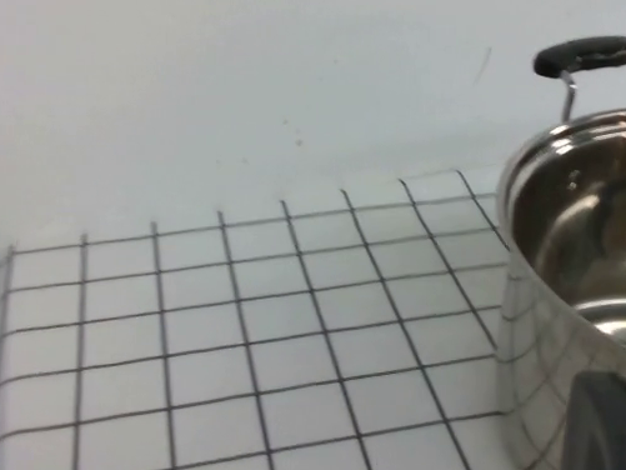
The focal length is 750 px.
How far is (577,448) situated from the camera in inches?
4.12

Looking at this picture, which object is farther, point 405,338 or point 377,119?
point 377,119

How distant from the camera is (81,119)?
0.50 metres

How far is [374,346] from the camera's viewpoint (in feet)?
1.54

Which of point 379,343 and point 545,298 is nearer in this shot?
point 545,298

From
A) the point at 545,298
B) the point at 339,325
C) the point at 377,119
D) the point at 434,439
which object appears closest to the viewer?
the point at 545,298

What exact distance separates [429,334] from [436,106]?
0.645ft

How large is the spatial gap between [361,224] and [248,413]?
0.640ft

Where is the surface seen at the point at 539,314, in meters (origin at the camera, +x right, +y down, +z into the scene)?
(0.096, 0.034, 0.321)

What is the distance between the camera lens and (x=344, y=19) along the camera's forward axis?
0.52 m

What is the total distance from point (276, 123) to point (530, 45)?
0.20 metres

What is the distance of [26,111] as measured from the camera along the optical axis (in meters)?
0.49

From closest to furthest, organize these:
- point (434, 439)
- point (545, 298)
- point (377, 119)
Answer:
point (545, 298) < point (434, 439) < point (377, 119)

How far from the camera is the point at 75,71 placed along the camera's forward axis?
0.48 m

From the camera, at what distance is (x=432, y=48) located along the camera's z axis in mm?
551

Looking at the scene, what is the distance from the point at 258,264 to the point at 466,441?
200 mm

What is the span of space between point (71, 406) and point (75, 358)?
3.9cm

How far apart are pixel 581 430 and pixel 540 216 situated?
31.6 cm

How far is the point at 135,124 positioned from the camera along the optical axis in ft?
1.70

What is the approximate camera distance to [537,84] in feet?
1.97

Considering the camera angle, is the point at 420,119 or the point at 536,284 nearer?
the point at 536,284

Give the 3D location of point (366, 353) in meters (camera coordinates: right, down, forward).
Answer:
(0.033, 0.073, 0.466)

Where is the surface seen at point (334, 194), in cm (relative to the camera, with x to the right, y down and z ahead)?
(1.7, -3.3, 60.3)
